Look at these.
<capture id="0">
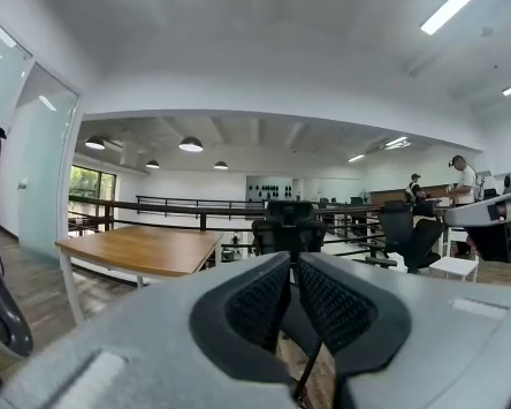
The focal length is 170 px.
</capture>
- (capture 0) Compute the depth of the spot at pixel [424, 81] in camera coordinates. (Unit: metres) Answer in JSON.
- {"answer_m": 1.81}
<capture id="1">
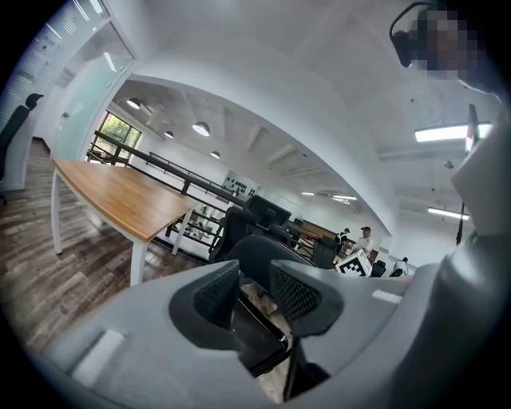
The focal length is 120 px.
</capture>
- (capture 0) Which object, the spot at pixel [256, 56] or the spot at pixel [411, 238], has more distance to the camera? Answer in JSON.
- {"answer": "spot at pixel [256, 56]"}
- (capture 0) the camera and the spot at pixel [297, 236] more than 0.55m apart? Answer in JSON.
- {"answer": true}
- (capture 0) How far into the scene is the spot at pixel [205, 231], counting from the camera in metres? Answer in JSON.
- {"answer_m": 2.00}
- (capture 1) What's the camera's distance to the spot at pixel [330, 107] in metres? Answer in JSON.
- {"answer_m": 1.67}
